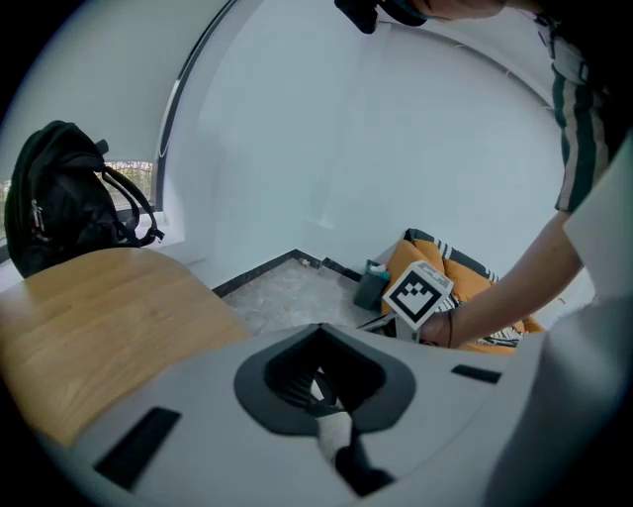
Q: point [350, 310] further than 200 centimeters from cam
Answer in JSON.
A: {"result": false}
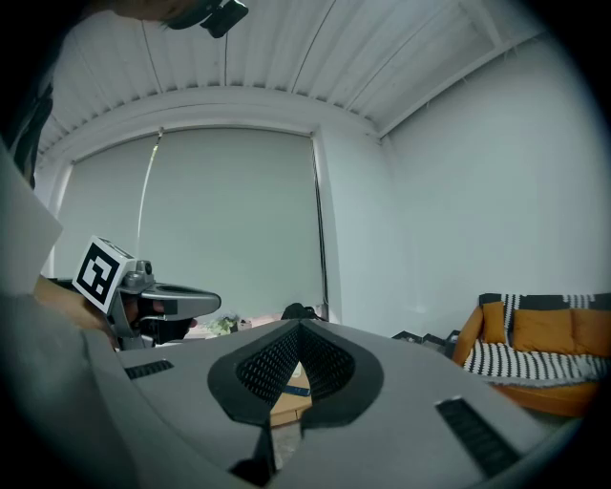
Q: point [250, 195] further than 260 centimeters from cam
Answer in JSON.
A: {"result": false}
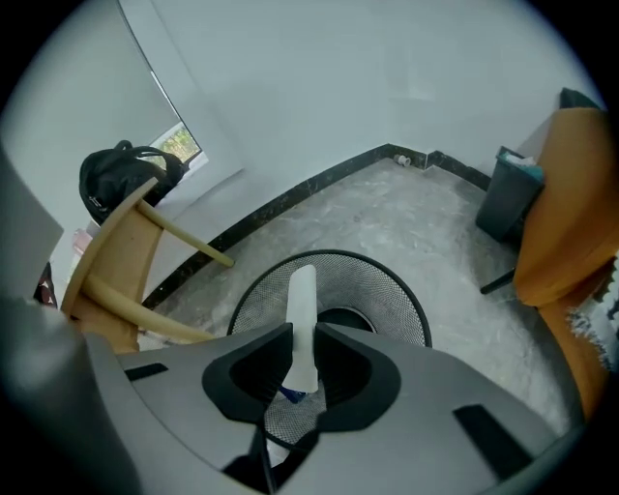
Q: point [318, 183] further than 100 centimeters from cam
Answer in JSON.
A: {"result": false}
